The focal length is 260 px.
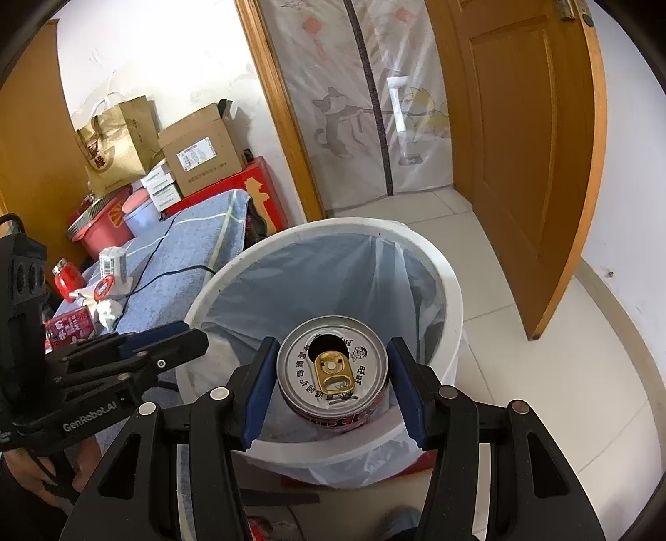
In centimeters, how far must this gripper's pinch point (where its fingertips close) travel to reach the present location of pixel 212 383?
13.4

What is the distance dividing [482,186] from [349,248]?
37.98 inches

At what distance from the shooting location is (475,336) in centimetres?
66.9

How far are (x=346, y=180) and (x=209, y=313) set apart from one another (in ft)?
3.989

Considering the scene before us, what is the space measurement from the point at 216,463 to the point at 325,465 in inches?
3.52

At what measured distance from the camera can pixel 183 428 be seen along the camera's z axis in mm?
60

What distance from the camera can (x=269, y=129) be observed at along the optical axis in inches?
32.72

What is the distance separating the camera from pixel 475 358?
621 millimetres

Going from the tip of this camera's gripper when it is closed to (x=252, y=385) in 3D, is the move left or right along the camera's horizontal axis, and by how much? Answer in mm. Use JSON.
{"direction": "left", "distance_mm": 29}

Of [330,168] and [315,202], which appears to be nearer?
[315,202]

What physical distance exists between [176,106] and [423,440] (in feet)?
3.792

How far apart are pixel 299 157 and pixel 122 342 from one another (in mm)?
937

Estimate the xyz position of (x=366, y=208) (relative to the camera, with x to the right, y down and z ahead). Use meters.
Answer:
(0.191, -0.390, 1.351)

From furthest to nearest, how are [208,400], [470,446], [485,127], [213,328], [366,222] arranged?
[485,127] > [366,222] > [213,328] > [208,400] > [470,446]

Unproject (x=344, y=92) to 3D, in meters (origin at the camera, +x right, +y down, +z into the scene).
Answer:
(0.062, -0.880, 0.968)

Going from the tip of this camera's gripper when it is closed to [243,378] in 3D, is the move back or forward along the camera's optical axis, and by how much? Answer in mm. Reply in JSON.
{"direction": "back", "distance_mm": 44}

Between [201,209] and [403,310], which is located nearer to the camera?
[403,310]

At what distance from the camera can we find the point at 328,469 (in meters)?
0.145

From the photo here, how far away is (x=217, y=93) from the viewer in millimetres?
703

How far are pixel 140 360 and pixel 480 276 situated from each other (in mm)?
971

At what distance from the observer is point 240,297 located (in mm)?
277

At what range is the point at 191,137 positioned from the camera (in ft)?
2.156

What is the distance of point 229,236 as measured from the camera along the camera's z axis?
1.230 feet

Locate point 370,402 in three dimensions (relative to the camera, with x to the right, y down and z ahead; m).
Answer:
(0.015, 0.048, 0.091)

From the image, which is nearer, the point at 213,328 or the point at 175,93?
the point at 213,328

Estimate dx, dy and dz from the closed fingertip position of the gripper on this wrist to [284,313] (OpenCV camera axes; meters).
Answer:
(-0.058, 0.005, 0.186)

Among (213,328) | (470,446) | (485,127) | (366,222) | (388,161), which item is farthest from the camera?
(388,161)
